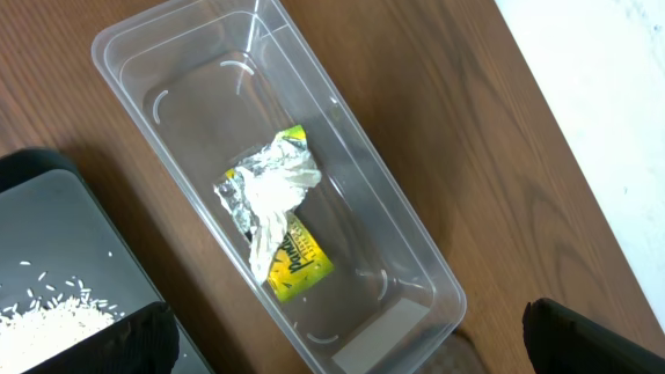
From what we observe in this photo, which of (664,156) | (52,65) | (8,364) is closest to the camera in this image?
(8,364)

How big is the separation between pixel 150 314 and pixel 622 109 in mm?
521

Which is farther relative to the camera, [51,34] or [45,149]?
[51,34]

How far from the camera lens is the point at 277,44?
0.31m

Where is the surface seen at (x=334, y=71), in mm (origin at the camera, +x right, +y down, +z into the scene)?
(2, -124, 403)

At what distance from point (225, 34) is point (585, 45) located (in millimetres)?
399

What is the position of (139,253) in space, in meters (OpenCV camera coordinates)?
(-0.163, 0.056, 0.324)

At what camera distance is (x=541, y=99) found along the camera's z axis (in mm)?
496

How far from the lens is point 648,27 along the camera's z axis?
36.4 centimetres

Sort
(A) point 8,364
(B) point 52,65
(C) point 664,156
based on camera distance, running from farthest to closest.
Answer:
(C) point 664,156, (B) point 52,65, (A) point 8,364

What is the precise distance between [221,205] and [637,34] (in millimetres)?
454

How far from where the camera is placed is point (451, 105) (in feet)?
1.47

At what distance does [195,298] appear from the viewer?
333mm

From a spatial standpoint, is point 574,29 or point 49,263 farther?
point 574,29

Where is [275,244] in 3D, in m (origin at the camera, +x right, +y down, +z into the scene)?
(-0.046, 0.047, 0.310)

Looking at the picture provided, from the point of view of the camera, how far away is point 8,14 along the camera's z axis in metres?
0.31

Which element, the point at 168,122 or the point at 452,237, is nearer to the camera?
the point at 168,122

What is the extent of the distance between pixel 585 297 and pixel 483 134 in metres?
0.26

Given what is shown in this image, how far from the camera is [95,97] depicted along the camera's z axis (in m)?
0.33

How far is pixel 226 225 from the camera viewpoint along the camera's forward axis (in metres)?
0.35

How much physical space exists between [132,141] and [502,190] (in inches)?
15.99

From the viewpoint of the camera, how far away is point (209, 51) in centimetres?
34.4

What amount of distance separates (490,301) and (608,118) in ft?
0.87
